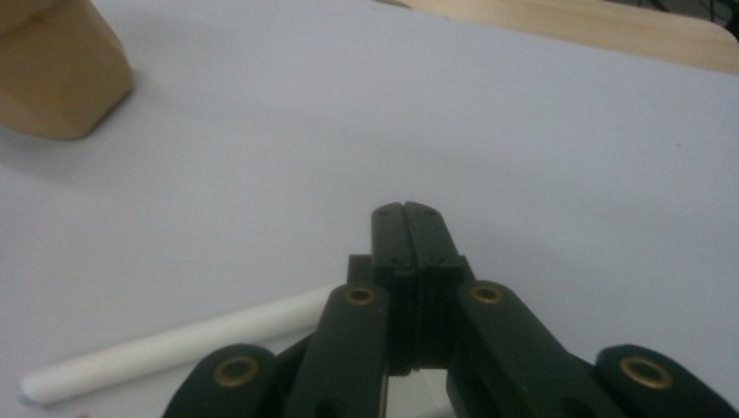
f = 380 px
[request] From where the camera stands, is the point at (23, 239) or the white pen at (175, 347) closer? Use a full sentence.
[reply] Depth-wise, of the point at (23, 239) and the white pen at (175, 347), the nearer is the white pen at (175, 347).
[request] From where the camera stands, is the point at (358, 310) or the point at (530, 216) closer? Use a full sentence.
[reply] Depth-wise, of the point at (358, 310) and the point at (530, 216), the nearer is the point at (358, 310).
[request] From where the camera stands, is the point at (548, 197) or the point at (382, 49) closer? Use a full sentence.
[reply] Depth-wise, of the point at (548, 197) and the point at (382, 49), the nearer is the point at (548, 197).
[request] From where the camera stands, is the point at (387, 115) or the point at (471, 343) closer? Use a full sentence.
[reply] Depth-wise, of the point at (387, 115) and the point at (471, 343), the nearer is the point at (471, 343).
[request] How far is the point at (548, 197) from the white pen at (175, 347)? Use a full sentence.
[reply] The 3D distance between the point at (548, 197) and the white pen at (175, 347) comes to 169 mm.
